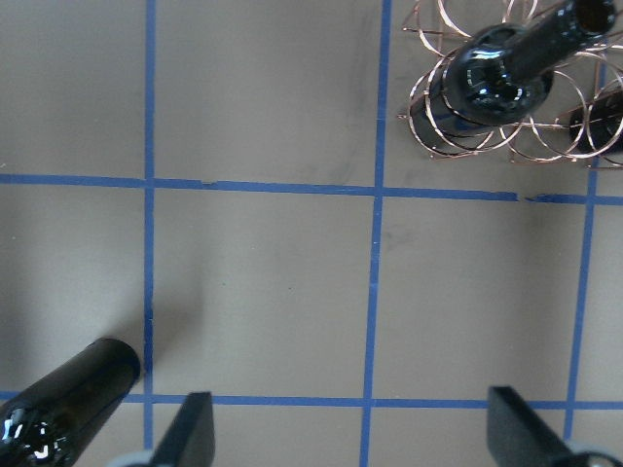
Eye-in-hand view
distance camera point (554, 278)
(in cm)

50.2 cm

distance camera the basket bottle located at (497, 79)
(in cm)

30.4 cm

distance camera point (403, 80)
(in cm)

47.3 cm

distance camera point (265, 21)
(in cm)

46.2 cm

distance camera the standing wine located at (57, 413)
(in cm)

34.2 cm

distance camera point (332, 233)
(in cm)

48.7 cm

